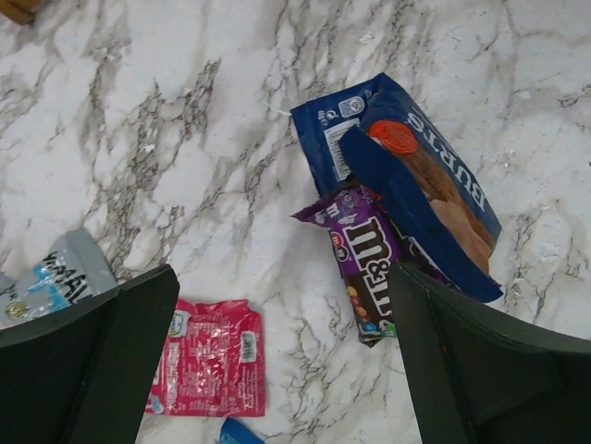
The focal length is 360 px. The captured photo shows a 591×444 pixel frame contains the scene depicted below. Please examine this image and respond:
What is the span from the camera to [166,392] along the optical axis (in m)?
0.276

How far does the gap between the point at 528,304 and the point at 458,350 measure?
0.212 m

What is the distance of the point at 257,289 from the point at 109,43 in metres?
0.242

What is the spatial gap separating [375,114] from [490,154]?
0.349 ft

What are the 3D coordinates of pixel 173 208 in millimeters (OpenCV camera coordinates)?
(-99, -11, 294)

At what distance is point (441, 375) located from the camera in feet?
0.315

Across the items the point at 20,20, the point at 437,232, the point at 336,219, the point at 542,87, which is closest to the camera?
the point at 437,232

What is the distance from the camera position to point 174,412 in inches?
10.75

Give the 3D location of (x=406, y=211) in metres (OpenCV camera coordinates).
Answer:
(0.065, -0.006, 0.212)

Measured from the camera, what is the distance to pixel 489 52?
264mm

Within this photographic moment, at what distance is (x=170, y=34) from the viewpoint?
301 mm

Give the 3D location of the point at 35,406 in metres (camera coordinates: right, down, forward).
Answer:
(-0.050, 0.035, 0.069)

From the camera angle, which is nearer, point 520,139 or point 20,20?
point 520,139

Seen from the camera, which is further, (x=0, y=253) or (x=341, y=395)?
(x=0, y=253)

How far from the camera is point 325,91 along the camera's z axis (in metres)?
0.281

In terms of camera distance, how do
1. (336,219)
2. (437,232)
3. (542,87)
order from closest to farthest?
(437,232), (336,219), (542,87)

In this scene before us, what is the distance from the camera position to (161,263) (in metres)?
0.294

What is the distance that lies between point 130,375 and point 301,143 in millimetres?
210

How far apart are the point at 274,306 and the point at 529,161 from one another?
21.5 cm

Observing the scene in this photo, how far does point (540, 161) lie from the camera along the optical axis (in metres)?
0.256

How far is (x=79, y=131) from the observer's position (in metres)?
0.310

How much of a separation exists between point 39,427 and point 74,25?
1.153 feet

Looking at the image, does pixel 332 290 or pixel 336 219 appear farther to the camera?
pixel 332 290
